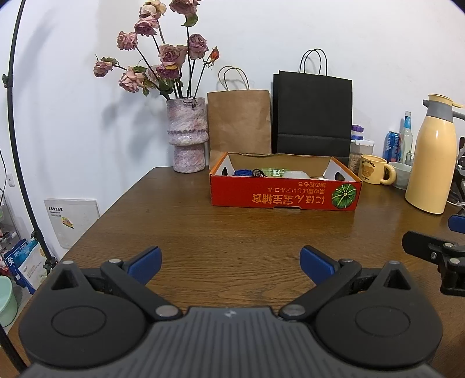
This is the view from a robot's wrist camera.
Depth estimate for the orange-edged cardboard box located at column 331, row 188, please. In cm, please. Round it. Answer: Roughly 42 cm.
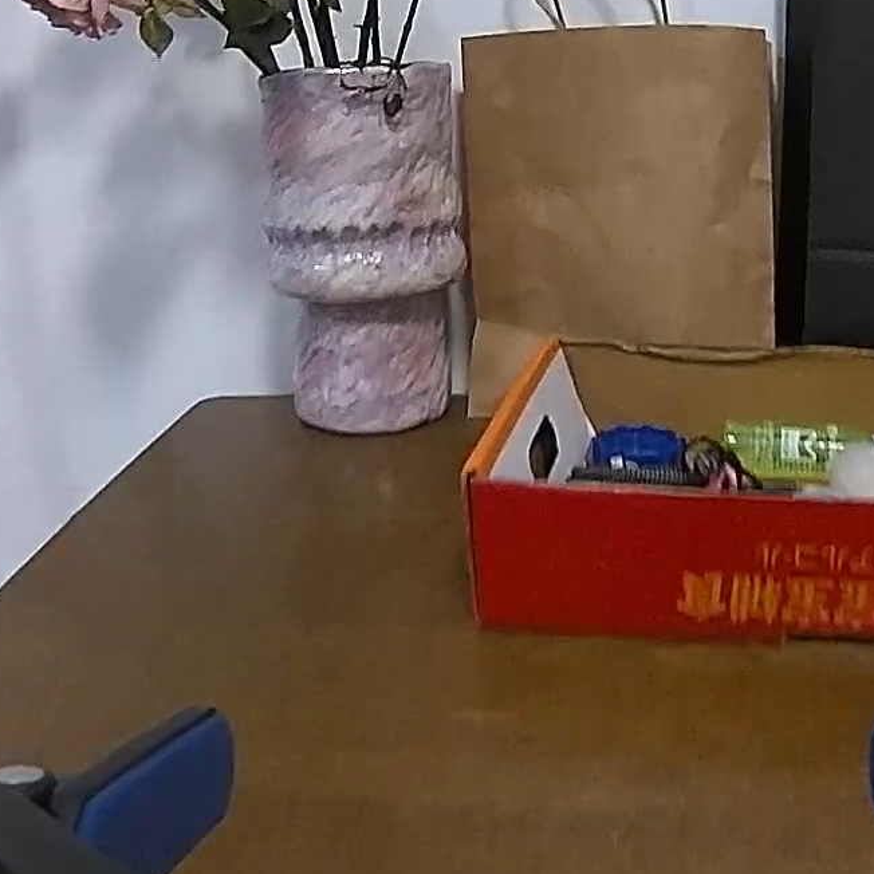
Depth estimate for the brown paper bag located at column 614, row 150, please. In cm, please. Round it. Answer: Roughly 63 cm.
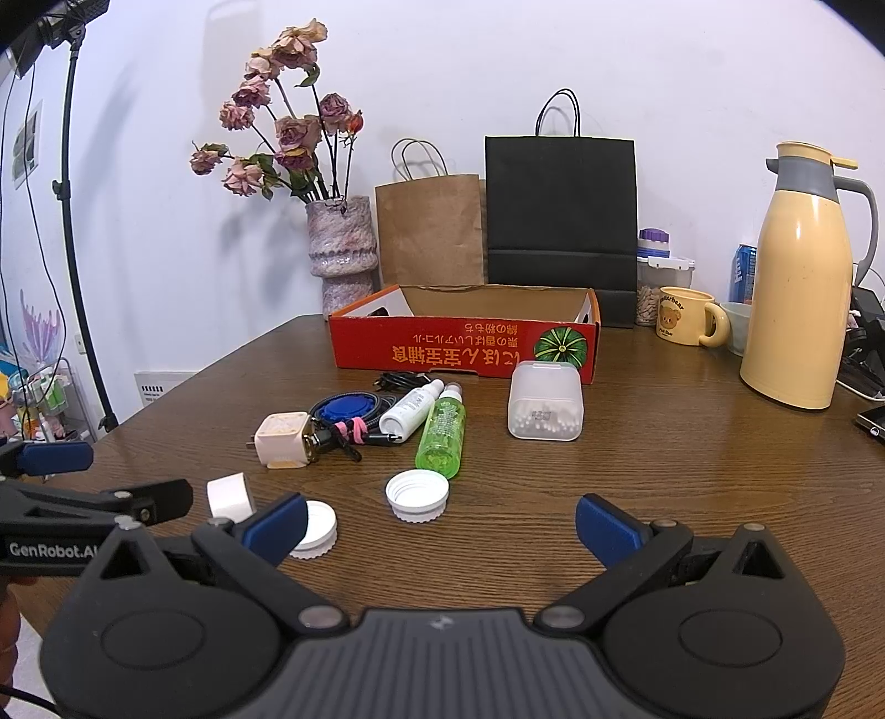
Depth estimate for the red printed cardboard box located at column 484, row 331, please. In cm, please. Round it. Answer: Roughly 45 cm.
